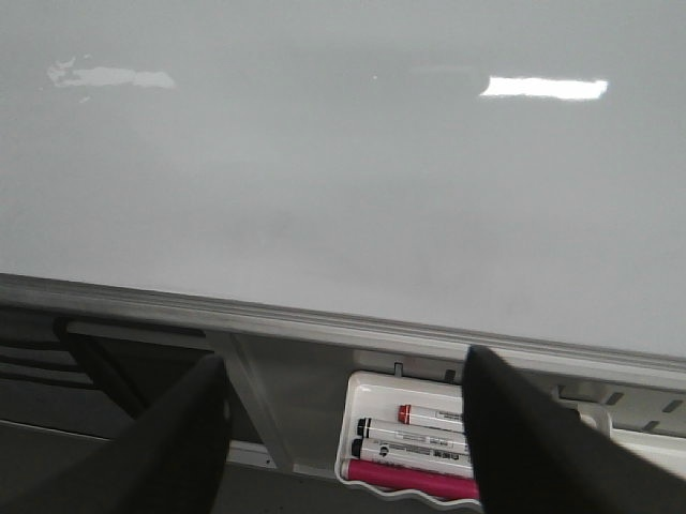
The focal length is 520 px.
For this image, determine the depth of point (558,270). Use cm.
26.6
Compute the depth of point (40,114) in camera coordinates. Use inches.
11.6
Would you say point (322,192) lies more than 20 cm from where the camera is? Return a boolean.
true
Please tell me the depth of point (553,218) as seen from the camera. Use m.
0.258
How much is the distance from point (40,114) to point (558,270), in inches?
11.5
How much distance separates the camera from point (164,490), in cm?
7.7
